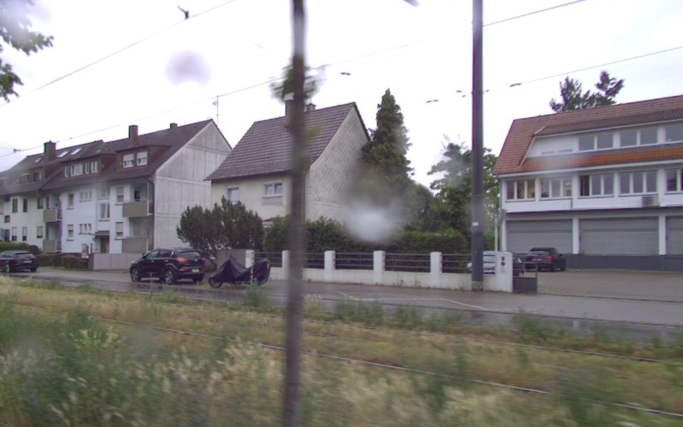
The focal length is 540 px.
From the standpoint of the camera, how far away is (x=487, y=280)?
786 inches

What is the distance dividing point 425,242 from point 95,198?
32.6 metres

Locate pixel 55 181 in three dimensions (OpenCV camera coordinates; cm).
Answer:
(-2750, -300, 4949)

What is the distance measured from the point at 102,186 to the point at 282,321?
37.4 m

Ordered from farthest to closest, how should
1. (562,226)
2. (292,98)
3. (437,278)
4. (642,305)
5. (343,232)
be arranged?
1. (562,226)
2. (343,232)
3. (437,278)
4. (642,305)
5. (292,98)

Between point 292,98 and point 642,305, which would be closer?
point 292,98

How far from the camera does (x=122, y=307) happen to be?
13681mm

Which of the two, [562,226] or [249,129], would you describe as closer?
[249,129]

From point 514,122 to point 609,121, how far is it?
831cm

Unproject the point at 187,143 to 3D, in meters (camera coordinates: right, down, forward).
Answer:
(-12.29, -5.40, 42.09)

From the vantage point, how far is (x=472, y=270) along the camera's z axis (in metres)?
20.5

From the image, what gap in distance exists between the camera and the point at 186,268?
23.7 m

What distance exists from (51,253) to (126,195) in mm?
11706

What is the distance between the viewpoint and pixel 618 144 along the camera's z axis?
41433 mm

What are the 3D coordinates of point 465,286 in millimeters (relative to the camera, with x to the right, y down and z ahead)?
(4478, 2603, 20312)

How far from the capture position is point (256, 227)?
93.3 ft

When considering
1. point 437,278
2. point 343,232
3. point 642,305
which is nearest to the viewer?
point 642,305

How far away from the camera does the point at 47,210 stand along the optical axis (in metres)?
48.3

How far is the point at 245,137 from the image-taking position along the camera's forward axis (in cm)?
3903

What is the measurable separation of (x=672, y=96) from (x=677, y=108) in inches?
66.2

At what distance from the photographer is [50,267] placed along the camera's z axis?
133ft

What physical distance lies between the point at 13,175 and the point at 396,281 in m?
49.6

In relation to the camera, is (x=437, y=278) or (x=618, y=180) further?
(x=618, y=180)
